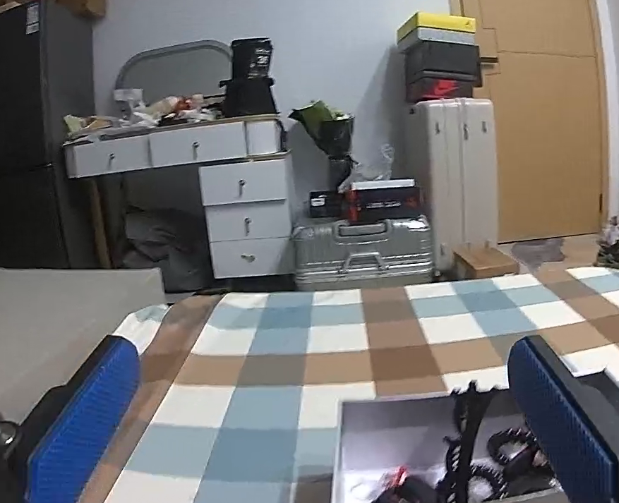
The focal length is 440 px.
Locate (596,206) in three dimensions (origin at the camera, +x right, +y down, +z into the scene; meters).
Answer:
(1.644, -0.232, 2.099)

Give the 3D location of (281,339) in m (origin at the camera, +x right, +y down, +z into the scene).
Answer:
(-0.031, 0.100, 0.485)

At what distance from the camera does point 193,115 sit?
1.678 m

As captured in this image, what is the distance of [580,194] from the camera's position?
2.086m

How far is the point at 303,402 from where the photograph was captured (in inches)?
14.38

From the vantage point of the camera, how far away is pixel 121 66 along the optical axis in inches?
78.03

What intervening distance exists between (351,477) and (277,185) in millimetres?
1473

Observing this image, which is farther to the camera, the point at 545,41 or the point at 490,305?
the point at 545,41

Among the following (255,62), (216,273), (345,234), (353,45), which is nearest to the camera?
(345,234)

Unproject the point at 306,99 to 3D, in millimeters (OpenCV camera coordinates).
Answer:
(-16, -735, 2015)

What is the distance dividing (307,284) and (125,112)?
4.324 ft

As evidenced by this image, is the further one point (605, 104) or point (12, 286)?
point (605, 104)

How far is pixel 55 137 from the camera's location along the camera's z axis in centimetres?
165.6

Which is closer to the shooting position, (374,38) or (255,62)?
(255,62)

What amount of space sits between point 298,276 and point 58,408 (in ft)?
4.689

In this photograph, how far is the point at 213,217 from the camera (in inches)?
67.48

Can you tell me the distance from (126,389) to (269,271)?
1.670 m

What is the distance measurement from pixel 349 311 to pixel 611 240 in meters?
1.894

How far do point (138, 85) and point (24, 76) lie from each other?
60.1cm

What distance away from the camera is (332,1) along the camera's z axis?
6.148 ft

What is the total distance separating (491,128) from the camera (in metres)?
1.527

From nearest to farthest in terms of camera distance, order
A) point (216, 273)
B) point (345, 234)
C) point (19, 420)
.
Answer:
1. point (19, 420)
2. point (345, 234)
3. point (216, 273)

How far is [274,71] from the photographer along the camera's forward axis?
1.980 metres
